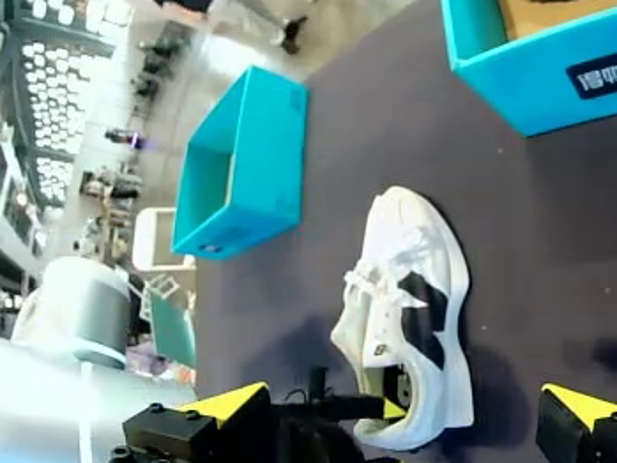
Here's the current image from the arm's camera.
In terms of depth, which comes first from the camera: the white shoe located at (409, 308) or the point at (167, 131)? the white shoe located at (409, 308)
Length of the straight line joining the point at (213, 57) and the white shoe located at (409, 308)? about 5.38 m
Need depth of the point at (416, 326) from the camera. about 0.33 m
